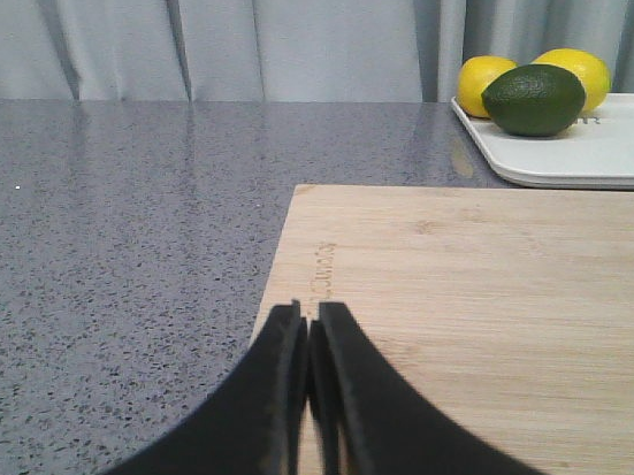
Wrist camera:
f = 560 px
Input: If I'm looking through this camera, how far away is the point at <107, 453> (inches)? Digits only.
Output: 7.9
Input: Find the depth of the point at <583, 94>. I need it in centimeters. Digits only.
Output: 49.8
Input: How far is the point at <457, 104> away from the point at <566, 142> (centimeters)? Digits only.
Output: 12.8
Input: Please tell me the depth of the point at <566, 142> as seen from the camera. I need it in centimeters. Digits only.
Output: 50.9
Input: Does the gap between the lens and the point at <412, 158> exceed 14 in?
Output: yes
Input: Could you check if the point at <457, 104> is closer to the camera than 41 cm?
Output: no
